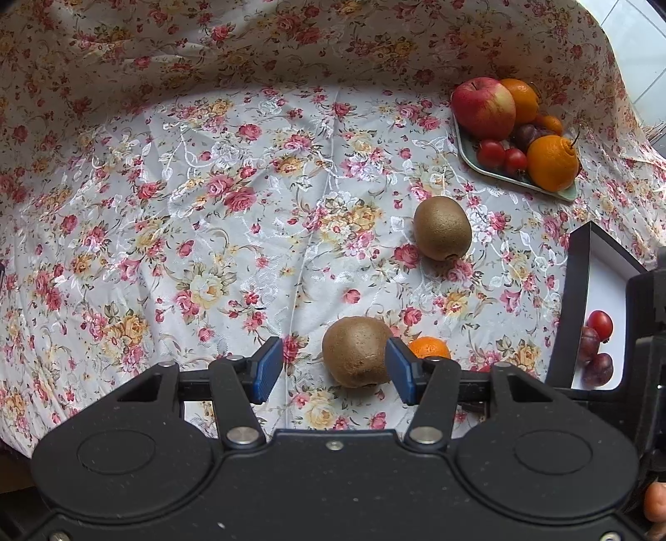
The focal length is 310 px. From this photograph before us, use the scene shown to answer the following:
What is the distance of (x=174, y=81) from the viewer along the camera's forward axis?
1.000ft

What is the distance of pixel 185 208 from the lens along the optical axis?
266mm

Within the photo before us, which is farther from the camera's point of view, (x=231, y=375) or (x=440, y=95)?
(x=440, y=95)

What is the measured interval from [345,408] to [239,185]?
215 mm

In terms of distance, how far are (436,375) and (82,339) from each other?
0.301 meters

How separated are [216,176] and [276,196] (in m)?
0.065

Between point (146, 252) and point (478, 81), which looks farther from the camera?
point (478, 81)

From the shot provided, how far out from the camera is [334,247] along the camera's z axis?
26.6 centimetres

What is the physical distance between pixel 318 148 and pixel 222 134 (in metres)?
0.106

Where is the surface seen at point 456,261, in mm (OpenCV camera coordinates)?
(111, -9, 272)

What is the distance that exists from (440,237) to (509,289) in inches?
4.01

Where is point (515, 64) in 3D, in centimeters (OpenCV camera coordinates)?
(23.7, -27.2, 29.1)

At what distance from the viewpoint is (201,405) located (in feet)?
0.707

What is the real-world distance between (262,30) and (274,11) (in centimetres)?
2.9

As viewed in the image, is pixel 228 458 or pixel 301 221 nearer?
pixel 228 458

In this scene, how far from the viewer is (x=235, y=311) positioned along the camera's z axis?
0.241 meters

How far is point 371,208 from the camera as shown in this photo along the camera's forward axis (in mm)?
281

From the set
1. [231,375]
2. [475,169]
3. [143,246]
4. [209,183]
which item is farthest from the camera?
[475,169]

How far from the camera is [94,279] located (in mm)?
236

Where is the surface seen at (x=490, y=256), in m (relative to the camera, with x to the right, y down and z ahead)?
(0.150, -0.014, 0.277)

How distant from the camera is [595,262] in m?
0.286

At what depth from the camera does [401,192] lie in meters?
0.289

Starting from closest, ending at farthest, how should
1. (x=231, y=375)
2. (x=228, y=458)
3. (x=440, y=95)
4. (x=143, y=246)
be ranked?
1. (x=228, y=458)
2. (x=231, y=375)
3. (x=143, y=246)
4. (x=440, y=95)
